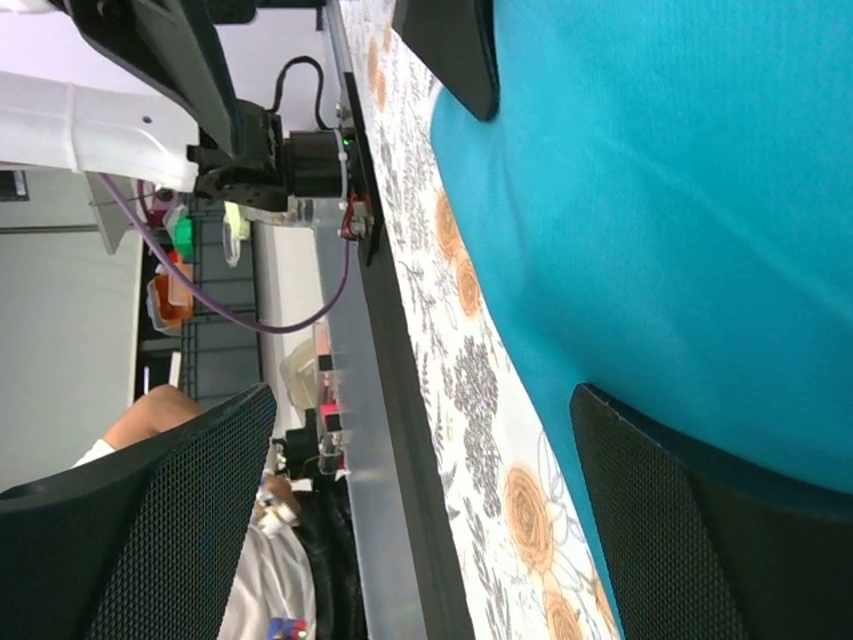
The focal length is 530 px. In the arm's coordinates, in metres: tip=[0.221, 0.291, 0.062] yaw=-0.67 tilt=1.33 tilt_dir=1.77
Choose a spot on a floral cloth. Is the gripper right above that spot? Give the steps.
Floral cloth: pixel (528, 572)
Spot straight below the gripper: (552, 379)
Gap right in the picture ≈ -0.030 m
Gap up in the picture ≈ -0.091 m
Picture right, in the arm's axes = (cos(yaw), sin(yaw)) = (cos(-0.67), sin(-0.67)) = (0.784, -0.621)
Picture up, in the arm's axes = (-sin(yaw), cos(yaw)) = (0.621, 0.784)
Move = gap right × picture right + gap up × picture up = -0.030 × (0.784, -0.621) + (-0.091) × (0.621, 0.784) = (-0.080, -0.053) m
New position = tip + move = (0.221, 0.291) + (-0.080, -0.053) = (0.141, 0.238) m
Length of the move = √((-0.080)² + (-0.053)²) = 0.096 m
Lined up (within 0.02 m)? 0.096 ≥ 0.02, so no
